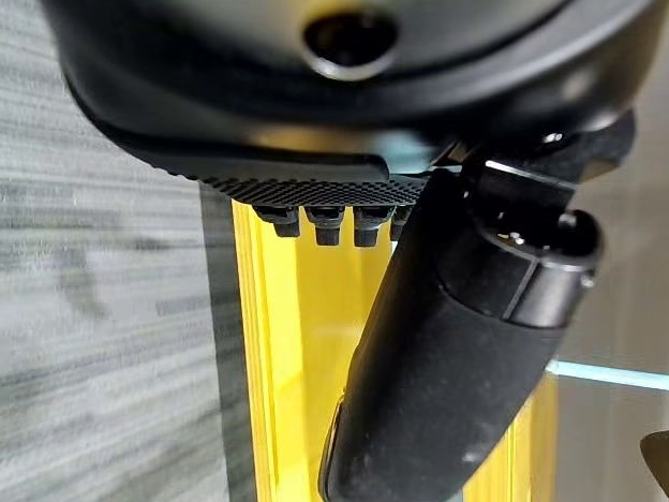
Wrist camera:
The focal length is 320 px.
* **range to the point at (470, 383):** 0.065 m.
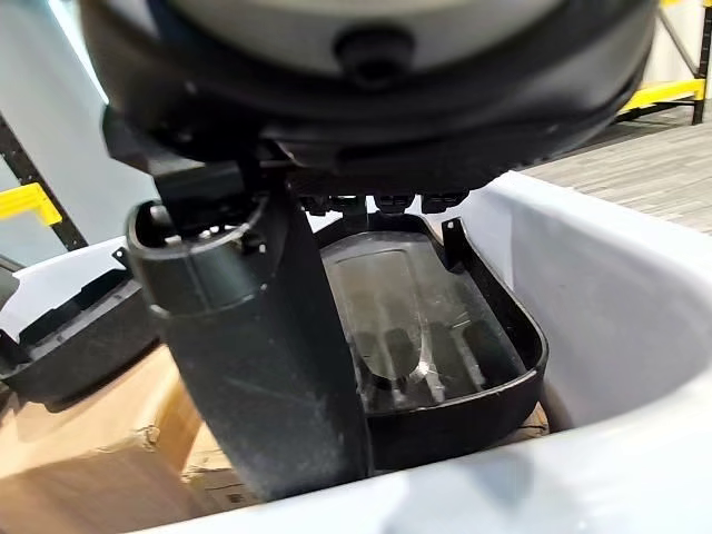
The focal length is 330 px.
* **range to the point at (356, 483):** 0.083 m.
